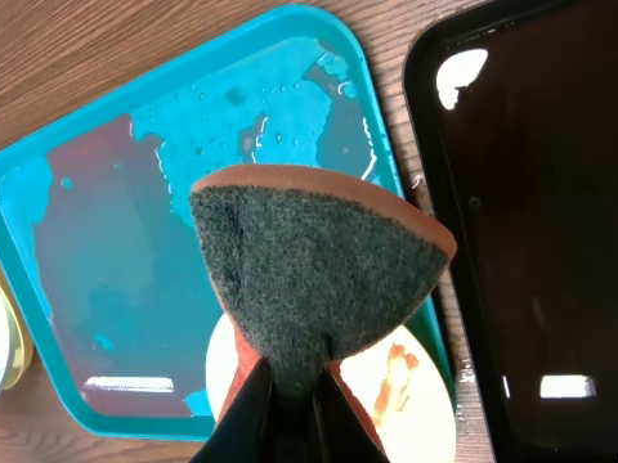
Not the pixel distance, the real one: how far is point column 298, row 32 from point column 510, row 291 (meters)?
0.201 meters.
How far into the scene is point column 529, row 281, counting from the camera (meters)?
0.246 meters.
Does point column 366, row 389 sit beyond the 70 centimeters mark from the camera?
No.
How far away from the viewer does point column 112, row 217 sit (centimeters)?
35.7 centimeters.
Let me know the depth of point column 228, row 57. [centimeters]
27.2 centimeters.
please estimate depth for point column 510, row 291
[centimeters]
25.2 centimeters.
